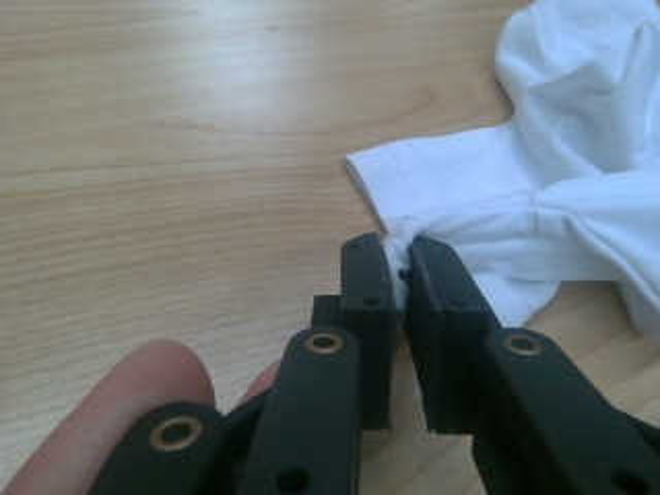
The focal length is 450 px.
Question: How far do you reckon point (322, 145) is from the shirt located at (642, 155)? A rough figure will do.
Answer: Estimated: 10 centimetres.

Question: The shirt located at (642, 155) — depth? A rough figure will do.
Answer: Roughly 13 centimetres.

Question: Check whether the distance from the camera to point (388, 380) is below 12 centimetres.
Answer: yes

